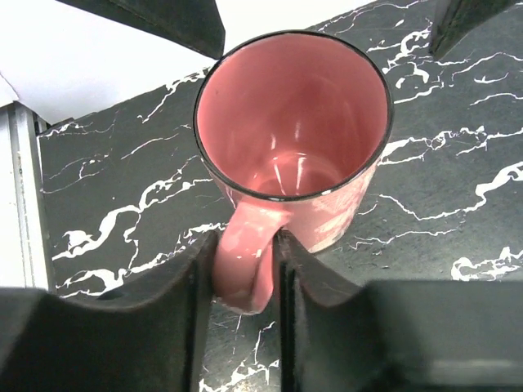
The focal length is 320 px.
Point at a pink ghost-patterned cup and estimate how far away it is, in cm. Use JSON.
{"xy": [292, 113], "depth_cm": 18.3}
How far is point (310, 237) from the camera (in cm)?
16.0
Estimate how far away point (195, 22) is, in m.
0.130
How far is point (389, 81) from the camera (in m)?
0.274
